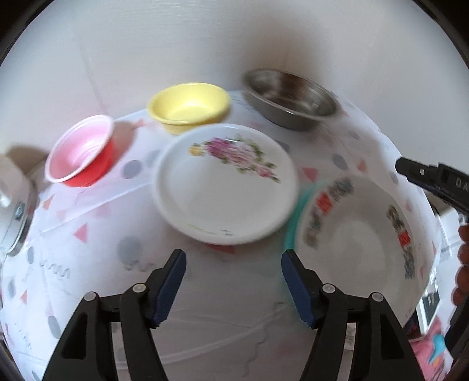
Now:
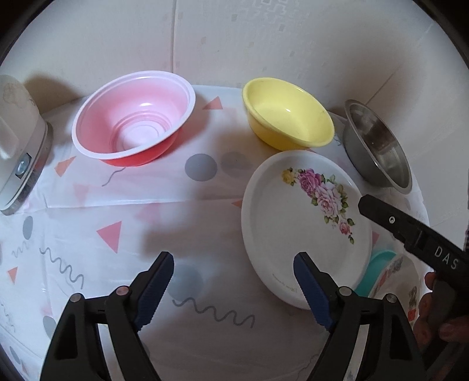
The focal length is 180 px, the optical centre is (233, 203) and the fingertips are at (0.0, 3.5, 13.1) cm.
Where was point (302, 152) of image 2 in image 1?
[201, 128]
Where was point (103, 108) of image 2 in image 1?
[64, 154]
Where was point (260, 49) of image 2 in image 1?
[158, 70]
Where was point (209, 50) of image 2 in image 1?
[124, 87]
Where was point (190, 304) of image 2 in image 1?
[137, 266]
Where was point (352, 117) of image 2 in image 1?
[251, 86]
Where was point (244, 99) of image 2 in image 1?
[148, 111]
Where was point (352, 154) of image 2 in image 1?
[268, 114]
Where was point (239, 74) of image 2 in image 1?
[152, 94]
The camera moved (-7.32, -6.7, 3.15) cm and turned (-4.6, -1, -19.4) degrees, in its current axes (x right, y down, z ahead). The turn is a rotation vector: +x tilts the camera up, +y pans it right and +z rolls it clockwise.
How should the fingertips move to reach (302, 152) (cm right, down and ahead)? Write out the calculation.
In image 1: (201, 128)
Lens distortion: too large to triangulate
Depth ≈ 17.4 cm
Right of the camera ≈ 7.3 cm
Down from the camera ≈ -5.3 cm
Offset = (right, down, depth) - fingertips = (7.3, -5.3, 17.4) - (0.0, 3.5, 13.1) = (7.3, -8.8, 4.3) cm
Between the fingers? no
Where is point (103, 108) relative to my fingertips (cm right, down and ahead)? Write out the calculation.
In image 1: (64, 154)
Lens distortion: too large to triangulate
Depth ≈ 13.8 cm
Right of the camera ≈ -14.1 cm
Down from the camera ≈ -10.3 cm
Offset = (right, down, depth) - fingertips = (-14.1, -10.3, 13.8) - (0.0, 3.5, 13.1) = (-14.1, -13.8, 0.7) cm
Between the fingers? no
